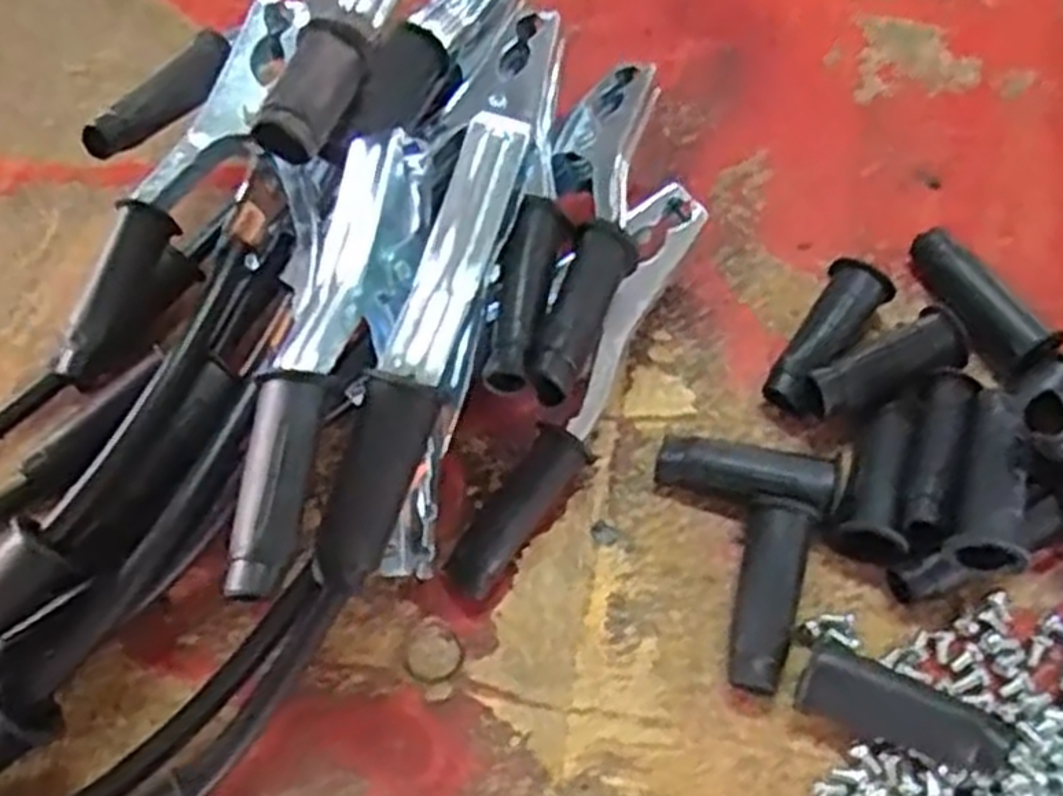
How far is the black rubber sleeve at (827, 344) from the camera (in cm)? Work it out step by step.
Edge pixels: (872, 265), (781, 408)
Real size ≈ 6.2 cm
Size in pixels = √((872 − 781)² + (408 − 265)²) = 169 px
Focal length ≈ 1030 px
Distance from the camera = focal length × real size / size in pixels = 1030 × 6.2 / 169 = 37.8 cm
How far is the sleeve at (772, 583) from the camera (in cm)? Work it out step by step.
Edge pixels: (786, 498), (746, 690)
Real size ≈ 6.4 cm
Size in pixels = √((786 − 746)² + (690 − 498)²) = 196 px
Distance from the camera = focal length × real size / size in pixels = 1030 × 6.4 / 196 = 33.6 cm
